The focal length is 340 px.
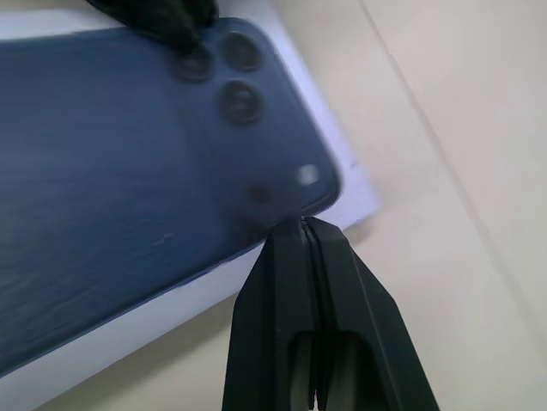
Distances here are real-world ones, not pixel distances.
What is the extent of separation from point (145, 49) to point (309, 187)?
6.9cm

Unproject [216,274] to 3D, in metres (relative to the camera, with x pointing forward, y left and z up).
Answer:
(0.095, 0.016, -0.019)

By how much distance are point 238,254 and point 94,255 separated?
38mm

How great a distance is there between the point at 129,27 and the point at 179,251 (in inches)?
2.92

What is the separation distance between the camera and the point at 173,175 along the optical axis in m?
0.098

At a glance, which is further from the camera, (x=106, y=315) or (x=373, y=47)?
(x=373, y=47)

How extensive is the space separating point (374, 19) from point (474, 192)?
12.1 cm

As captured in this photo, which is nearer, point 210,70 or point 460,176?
point 210,70

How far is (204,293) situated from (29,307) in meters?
0.041

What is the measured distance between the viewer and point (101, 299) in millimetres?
83

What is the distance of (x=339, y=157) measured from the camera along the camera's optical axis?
0.463 ft

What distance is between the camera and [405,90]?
20.0cm

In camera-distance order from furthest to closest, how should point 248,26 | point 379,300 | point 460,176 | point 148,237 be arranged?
1. point 460,176
2. point 248,26
3. point 148,237
4. point 379,300

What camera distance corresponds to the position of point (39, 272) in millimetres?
80

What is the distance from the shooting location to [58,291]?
3.17 inches

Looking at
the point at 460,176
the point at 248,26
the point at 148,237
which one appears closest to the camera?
the point at 148,237

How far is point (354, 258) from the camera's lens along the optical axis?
0.074 m

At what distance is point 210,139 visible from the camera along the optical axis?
0.350 feet

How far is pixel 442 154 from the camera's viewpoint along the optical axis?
196 millimetres

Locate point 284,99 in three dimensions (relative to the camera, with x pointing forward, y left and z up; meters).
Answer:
(0.124, -0.004, 0.039)

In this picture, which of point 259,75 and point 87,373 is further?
point 259,75

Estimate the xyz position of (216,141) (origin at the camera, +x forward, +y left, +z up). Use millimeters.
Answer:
(107, 18, 20)
